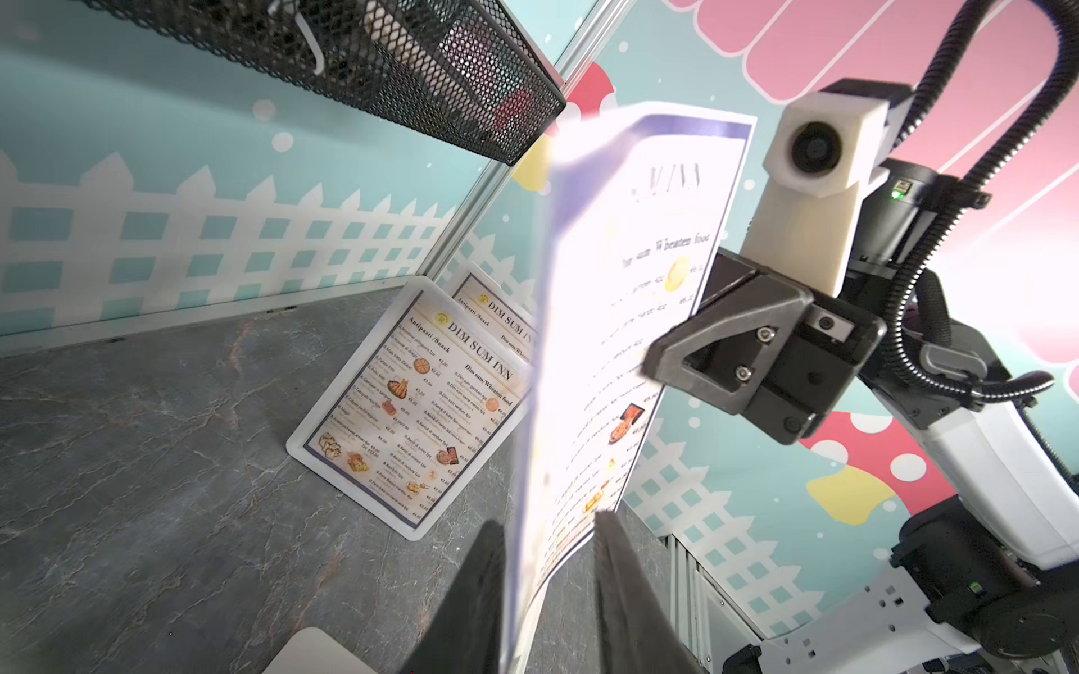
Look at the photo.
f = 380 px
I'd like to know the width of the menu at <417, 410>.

That'd be about 16.7 cm.

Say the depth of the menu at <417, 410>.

Around 38.4 cm.

